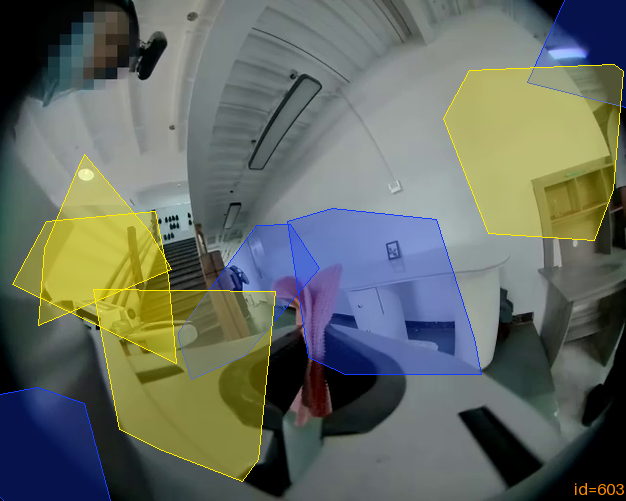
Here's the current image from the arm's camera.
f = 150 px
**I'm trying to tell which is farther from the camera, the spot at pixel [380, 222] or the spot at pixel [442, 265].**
spot at pixel [380, 222]

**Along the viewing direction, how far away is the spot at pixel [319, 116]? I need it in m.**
1.40

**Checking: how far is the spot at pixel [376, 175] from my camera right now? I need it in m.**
1.18

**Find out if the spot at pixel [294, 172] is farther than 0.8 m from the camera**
yes

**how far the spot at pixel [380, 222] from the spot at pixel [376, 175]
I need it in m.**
0.43

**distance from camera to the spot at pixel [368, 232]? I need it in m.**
1.38

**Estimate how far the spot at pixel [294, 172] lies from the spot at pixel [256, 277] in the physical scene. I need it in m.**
3.27

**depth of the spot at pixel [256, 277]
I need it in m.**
4.15

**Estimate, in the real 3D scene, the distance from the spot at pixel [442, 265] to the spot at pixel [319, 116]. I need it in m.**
2.01

